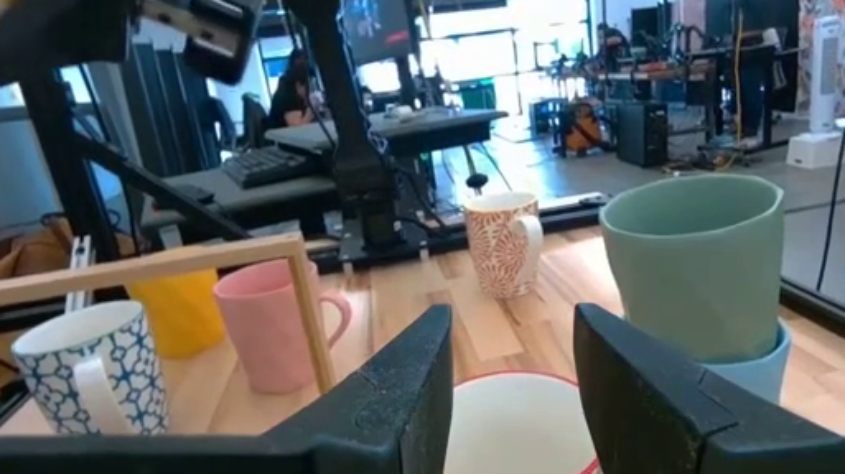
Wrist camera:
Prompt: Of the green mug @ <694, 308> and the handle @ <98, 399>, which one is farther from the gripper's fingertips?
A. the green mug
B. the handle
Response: B

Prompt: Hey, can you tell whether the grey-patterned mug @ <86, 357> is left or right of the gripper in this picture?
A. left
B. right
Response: A

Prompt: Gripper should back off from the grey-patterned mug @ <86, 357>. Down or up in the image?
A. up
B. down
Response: A

